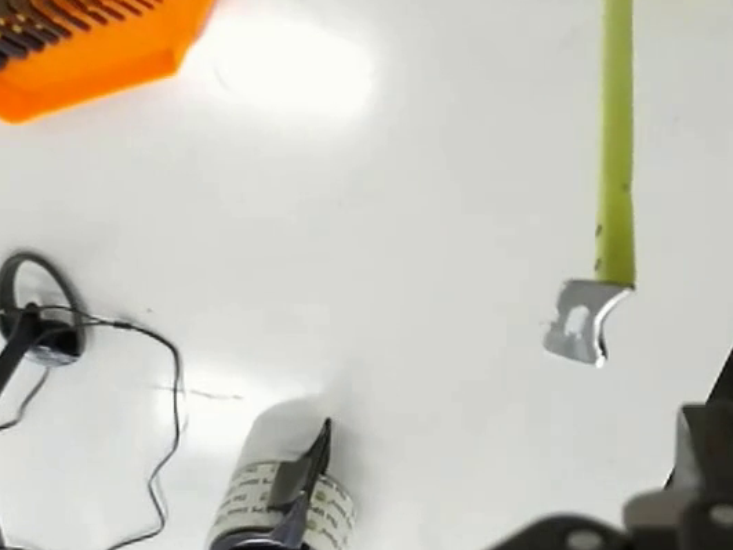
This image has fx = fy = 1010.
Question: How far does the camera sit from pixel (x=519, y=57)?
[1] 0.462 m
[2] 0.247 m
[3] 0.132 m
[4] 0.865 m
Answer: 1

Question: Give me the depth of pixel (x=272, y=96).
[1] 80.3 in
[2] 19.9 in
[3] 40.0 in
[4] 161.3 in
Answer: 2

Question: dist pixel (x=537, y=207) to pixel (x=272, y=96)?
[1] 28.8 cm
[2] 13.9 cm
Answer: 2

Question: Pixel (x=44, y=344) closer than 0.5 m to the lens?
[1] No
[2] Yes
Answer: 1

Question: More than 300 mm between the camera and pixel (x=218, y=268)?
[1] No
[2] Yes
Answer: 2

